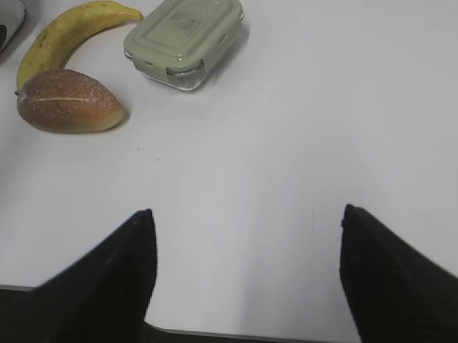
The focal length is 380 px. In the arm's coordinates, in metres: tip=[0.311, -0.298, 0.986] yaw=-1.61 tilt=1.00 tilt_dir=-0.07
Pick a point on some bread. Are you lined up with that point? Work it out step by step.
Bread: at (69, 100)
Where the gripper would land if lowered straight down: (233, 338)
Gap right in the picture ≈ -0.169 m
Gap up in the picture ≈ 0.223 m
Picture right, in the arm's axes = (cos(yaw), sin(yaw)) = (cos(-1.61), sin(-1.61)) = (-0.039, -0.999)
Picture up, in the arm's axes = (-sin(yaw), cos(yaw)) = (0.999, -0.039)
Move = gap right · picture right + gap up · picture up = -0.169 · (-0.039, -0.999) + 0.223 · (0.999, -0.039) = (0.229, 0.160) m
Goal = tip + move = (0.311, -0.298) + (0.229, 0.160) = (0.540, -0.138) m
Distance to move = √(0.229² + 0.160²) = 0.279 m
Lined up (within 0.02 m)? 0.279 ≥ 0.02, so no
